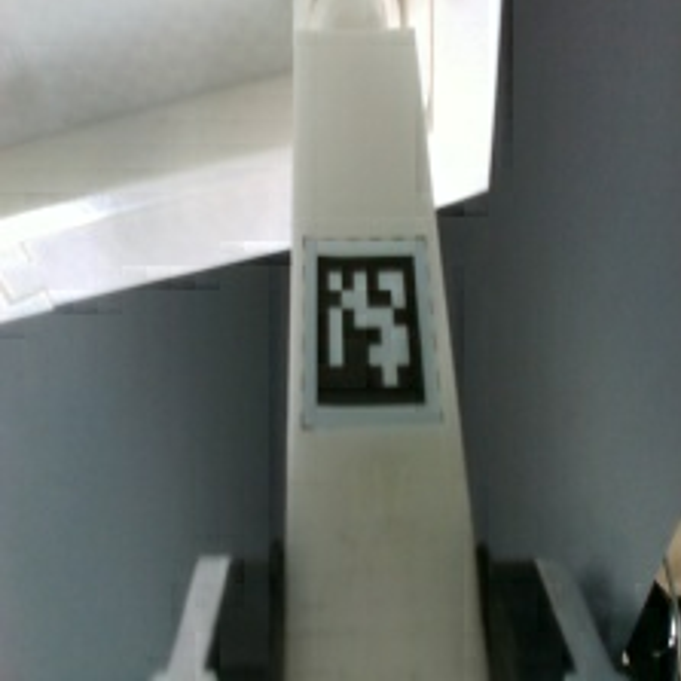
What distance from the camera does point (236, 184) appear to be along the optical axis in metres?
0.17

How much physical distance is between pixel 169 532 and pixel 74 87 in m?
0.20

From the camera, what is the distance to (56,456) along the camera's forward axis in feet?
0.94

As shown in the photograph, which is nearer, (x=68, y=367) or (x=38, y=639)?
(x=68, y=367)

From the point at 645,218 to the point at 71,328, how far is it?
0.921 feet

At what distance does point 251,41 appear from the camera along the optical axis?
0.580 feet

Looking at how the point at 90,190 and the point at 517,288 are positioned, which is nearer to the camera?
the point at 90,190

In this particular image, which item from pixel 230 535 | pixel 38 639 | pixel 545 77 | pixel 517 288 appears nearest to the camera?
pixel 545 77

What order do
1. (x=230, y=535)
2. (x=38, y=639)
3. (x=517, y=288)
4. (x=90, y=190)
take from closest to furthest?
(x=90, y=190), (x=517, y=288), (x=230, y=535), (x=38, y=639)

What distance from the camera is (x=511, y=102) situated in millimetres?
197

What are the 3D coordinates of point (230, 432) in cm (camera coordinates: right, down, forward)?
(-6.5, 3.1, 28.7)

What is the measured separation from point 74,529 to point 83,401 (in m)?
0.09

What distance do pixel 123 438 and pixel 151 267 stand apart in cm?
12.1

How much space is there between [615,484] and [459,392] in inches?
5.45

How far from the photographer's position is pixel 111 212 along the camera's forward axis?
173 millimetres

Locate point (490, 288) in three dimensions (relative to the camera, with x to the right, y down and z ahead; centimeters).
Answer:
(7.6, -1.5, 24.4)

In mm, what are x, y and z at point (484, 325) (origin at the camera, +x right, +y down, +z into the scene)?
(77, -5, 257)

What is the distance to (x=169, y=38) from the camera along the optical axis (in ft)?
0.57

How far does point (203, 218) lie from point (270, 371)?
0.10 metres

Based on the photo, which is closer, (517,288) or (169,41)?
(169,41)

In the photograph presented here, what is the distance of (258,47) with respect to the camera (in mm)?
178

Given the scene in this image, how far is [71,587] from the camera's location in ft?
1.18

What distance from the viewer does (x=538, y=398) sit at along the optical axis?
0.29m
